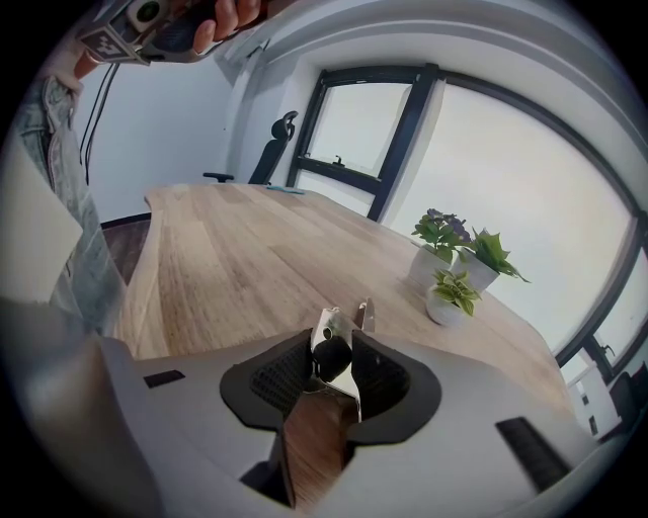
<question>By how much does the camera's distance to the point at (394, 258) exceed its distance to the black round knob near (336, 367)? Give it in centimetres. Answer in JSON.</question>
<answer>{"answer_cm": 26.5}</answer>
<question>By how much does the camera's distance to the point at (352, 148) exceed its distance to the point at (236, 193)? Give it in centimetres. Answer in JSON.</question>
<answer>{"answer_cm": 53.7}</answer>
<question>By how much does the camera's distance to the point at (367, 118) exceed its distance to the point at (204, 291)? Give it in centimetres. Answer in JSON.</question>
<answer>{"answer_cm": 69.9}</answer>
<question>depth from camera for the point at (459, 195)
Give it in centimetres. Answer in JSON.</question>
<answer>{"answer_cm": 66.6}</answer>
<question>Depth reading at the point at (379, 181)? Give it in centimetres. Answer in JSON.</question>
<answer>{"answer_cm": 87.2}</answer>
